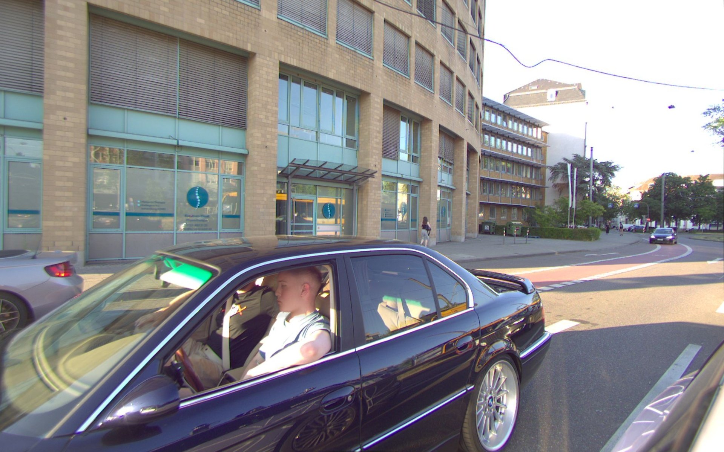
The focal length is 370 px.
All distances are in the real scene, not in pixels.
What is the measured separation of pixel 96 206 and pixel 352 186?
9414 mm

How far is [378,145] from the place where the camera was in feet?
55.4

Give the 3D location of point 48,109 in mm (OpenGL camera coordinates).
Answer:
(-7882, 2752, -9541)

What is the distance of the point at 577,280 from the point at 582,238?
27283mm

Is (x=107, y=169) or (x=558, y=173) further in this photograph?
(x=558, y=173)

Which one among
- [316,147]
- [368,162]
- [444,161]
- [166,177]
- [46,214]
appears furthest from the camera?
[444,161]

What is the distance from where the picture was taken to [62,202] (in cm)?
976

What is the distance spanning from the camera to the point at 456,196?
25.6 metres

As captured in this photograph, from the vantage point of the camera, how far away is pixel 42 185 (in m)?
9.52

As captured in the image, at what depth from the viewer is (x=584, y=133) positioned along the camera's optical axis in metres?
59.2

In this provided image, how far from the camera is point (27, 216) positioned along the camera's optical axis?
32.8 ft

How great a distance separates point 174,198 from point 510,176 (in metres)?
48.8

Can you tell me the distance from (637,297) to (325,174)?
425 inches

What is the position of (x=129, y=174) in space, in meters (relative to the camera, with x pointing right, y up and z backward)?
(-6.85, 1.38, -11.27)

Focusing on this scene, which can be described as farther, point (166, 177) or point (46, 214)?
point (166, 177)

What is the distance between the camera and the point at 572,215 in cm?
3636

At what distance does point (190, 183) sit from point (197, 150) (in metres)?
1.07

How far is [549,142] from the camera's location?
186 ft

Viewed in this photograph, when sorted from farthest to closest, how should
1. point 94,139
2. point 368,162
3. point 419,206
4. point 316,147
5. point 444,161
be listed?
point 444,161
point 419,206
point 368,162
point 316,147
point 94,139

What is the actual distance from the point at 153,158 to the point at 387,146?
33.6 ft

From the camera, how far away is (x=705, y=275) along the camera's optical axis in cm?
1171

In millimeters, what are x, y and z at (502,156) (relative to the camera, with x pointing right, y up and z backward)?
(19573, 8502, -50413)

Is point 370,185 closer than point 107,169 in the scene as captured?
No
